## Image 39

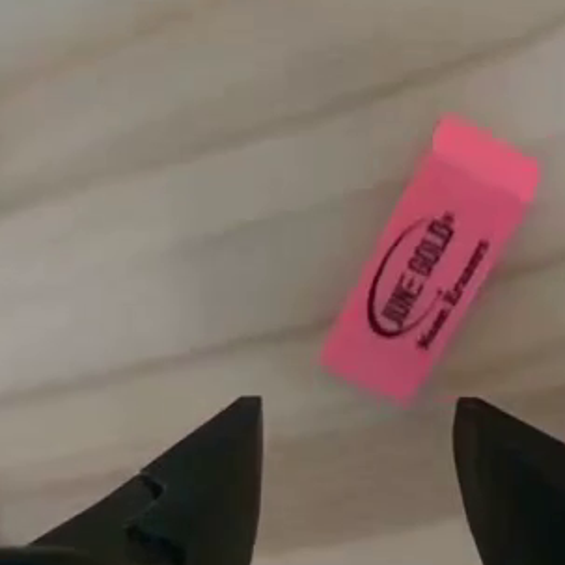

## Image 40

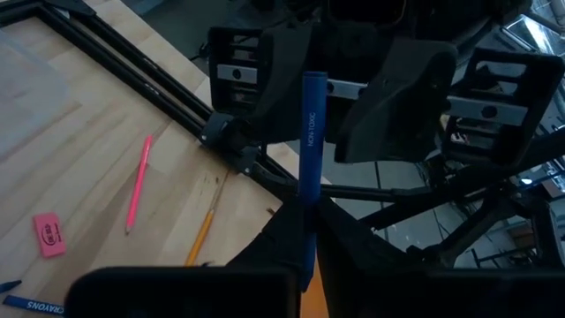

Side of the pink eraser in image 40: left.
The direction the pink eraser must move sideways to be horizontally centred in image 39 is left.
